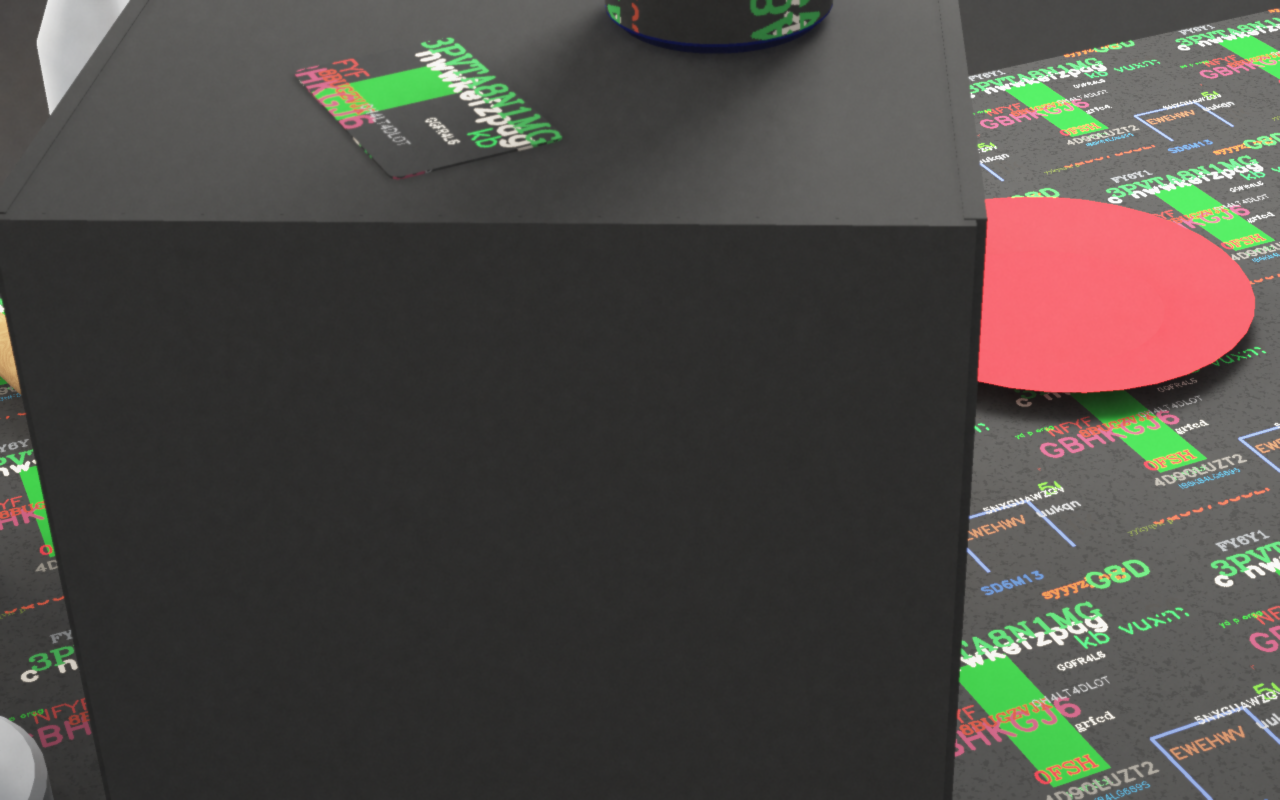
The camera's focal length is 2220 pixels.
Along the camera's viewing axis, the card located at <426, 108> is 26.1 in out.
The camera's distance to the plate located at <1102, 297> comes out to 47.3 in.
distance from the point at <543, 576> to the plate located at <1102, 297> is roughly 24.2 in
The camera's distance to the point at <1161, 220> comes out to 49.3 in.
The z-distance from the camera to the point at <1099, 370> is 44.3 in.
